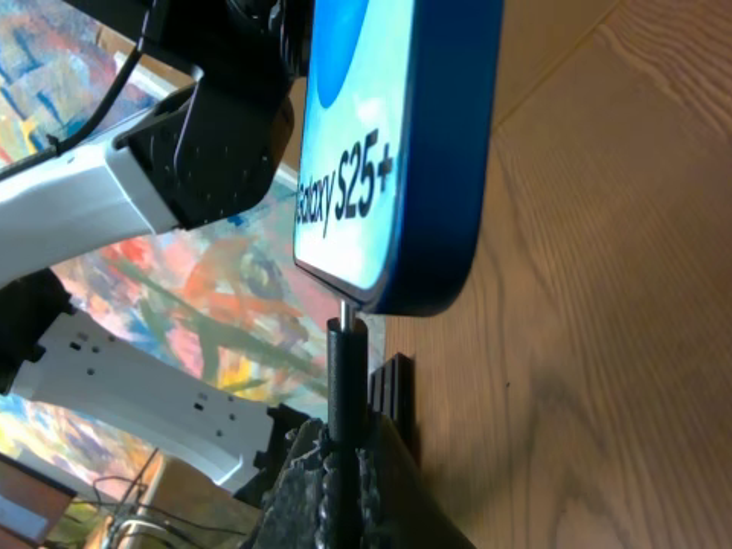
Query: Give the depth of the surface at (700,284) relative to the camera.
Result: 36.3 centimeters from the camera.
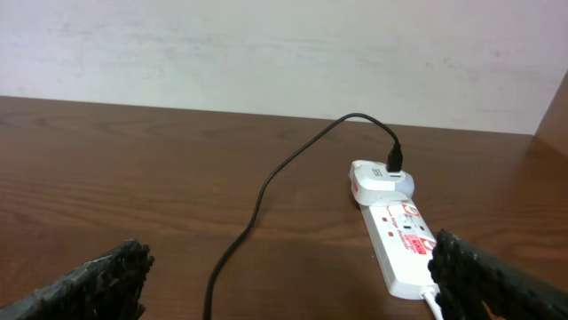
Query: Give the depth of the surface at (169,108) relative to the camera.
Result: 61.3 centimeters from the camera.
